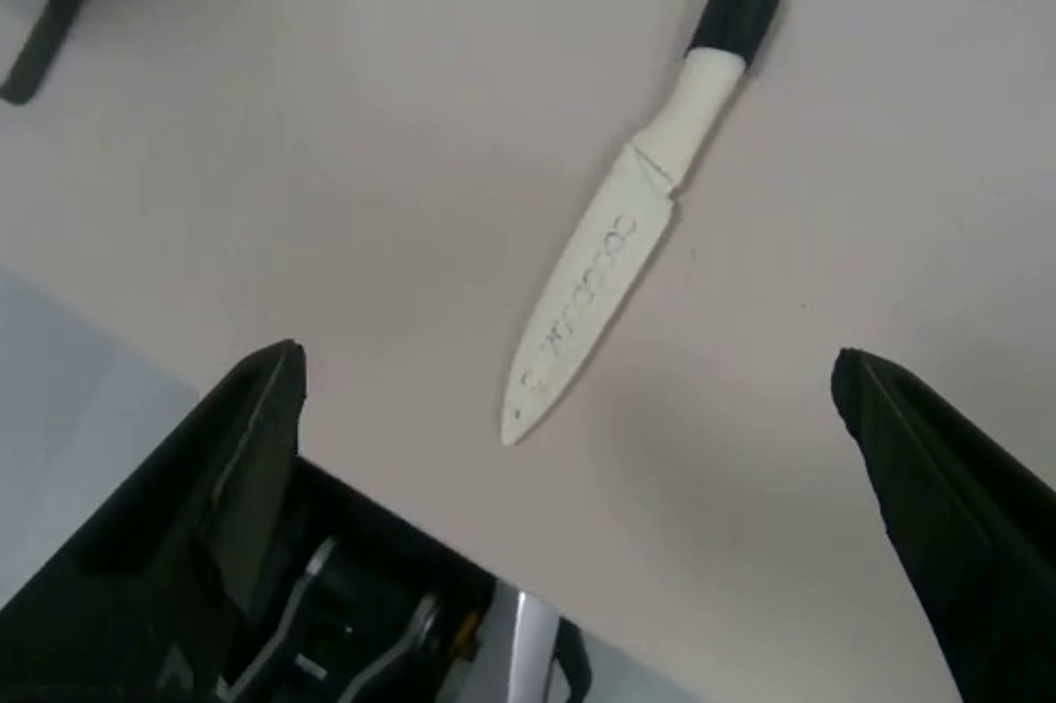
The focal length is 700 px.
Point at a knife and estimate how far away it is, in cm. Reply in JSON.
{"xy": [615, 245], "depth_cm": 24.6}
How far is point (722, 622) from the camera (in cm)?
24.3
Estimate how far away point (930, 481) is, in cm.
9.5
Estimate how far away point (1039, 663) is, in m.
0.075
